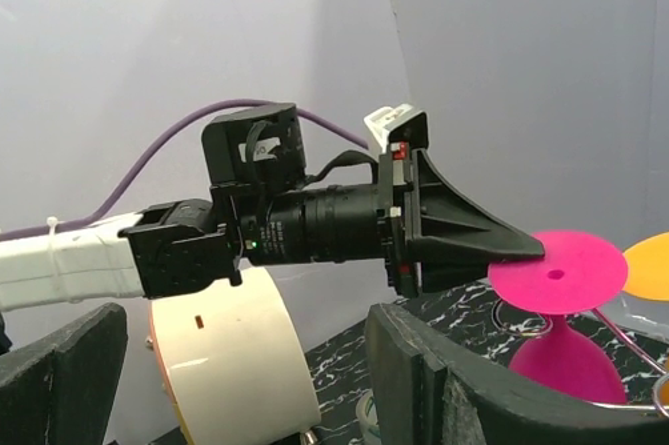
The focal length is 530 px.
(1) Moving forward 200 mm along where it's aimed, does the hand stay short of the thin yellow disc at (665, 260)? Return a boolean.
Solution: false
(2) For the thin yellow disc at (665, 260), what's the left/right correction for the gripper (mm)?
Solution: I'd say 250 mm to the right.
